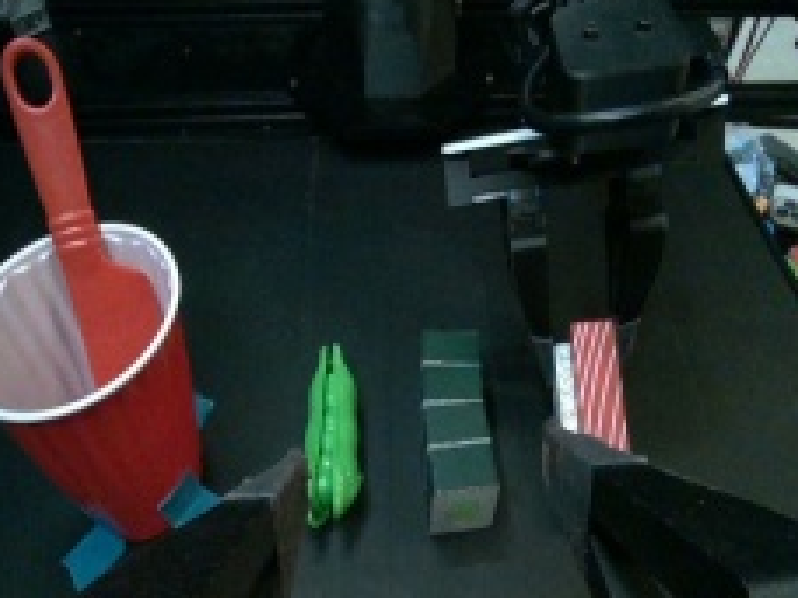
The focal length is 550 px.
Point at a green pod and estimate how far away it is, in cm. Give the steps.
Position in the image: (334, 438)
Opposite edges: (306, 437), (362, 437)
Size in pixels = 362 - 306 = 56 px
Actual size ≈ 3.3 cm
Depth = focal length · actual size / size in pixels = 550 · 3.3 / 56 = 32.4 cm
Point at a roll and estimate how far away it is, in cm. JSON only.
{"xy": [456, 424], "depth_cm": 31.7}
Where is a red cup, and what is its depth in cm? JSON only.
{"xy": [75, 333], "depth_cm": 29.9}
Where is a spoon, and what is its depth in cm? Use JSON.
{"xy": [61, 166], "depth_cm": 26.8}
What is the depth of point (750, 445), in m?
0.354
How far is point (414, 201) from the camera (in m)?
0.470
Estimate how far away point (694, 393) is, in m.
0.373
